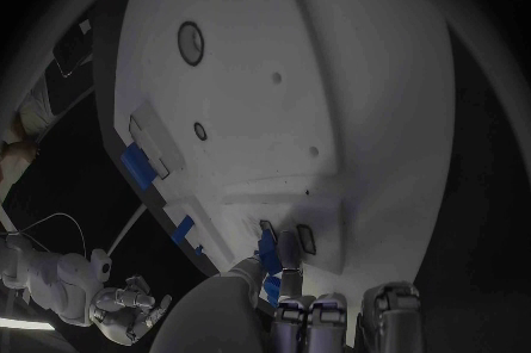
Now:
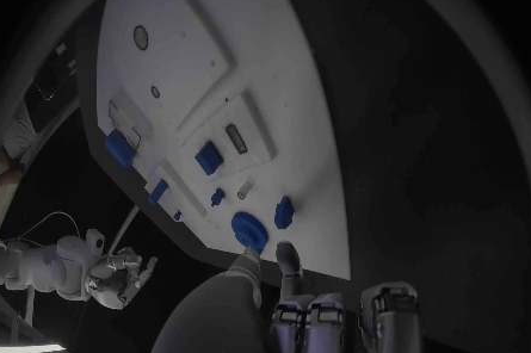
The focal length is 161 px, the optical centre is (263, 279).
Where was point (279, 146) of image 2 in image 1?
[359, 267]
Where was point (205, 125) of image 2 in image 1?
[271, 205]
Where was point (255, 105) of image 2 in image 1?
[351, 220]
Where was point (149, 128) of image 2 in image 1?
[181, 162]
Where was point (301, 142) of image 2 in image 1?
[384, 276]
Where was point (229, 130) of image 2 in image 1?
[306, 230]
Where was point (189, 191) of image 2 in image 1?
[220, 240]
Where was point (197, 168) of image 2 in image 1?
[239, 230]
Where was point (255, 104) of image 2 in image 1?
[352, 219]
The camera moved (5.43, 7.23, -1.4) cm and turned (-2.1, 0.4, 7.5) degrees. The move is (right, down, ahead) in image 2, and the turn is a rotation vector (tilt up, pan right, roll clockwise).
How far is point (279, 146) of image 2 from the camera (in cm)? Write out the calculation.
Match in image 1: (359, 267)
Lens distortion: too large to triangulate
Estimated depth ≈ 12.1 cm
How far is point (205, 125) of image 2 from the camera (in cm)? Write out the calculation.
Match in image 1: (271, 205)
Lens distortion: too large to triangulate
Estimated depth ≈ 12.3 cm
